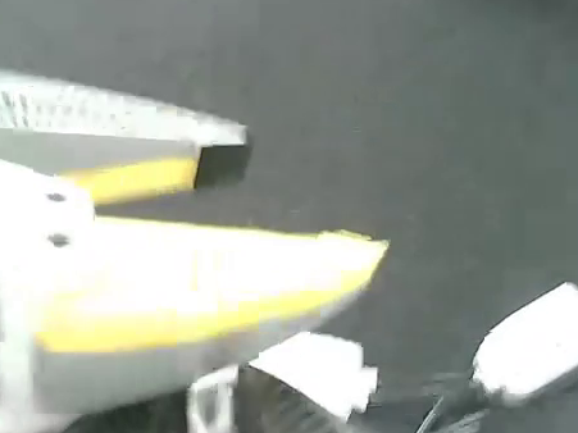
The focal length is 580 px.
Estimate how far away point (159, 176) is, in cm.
14.3
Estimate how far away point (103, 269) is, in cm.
8.0
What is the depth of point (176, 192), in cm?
32.2
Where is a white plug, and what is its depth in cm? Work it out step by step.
Location: (547, 338)
Endpoints: (517, 310), (560, 377)
Span in the image = sqrt((560 - 517)^2 + (377 - 310)^2) = 80 px
True span: about 3.5 cm
Distance from the camera = focal length * true span / span in the image = 580 * 3.5 / 80 = 25.4 cm
